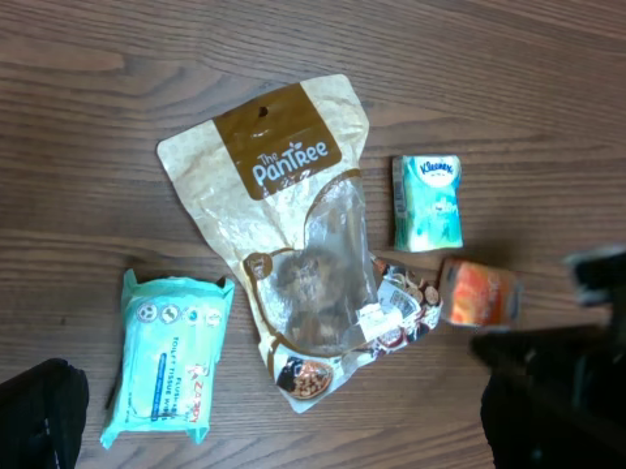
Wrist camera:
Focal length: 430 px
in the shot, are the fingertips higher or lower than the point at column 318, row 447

Higher

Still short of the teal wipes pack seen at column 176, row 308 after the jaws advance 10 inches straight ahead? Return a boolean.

False

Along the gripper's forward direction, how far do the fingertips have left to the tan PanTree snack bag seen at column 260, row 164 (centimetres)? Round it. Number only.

21

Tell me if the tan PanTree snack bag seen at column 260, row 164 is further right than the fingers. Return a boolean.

False

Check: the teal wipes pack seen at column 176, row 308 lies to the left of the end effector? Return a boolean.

True

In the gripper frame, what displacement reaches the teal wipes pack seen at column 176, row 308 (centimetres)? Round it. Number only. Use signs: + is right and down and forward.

[-7, 10, 17]

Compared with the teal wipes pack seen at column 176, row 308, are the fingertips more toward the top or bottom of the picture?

Bottom

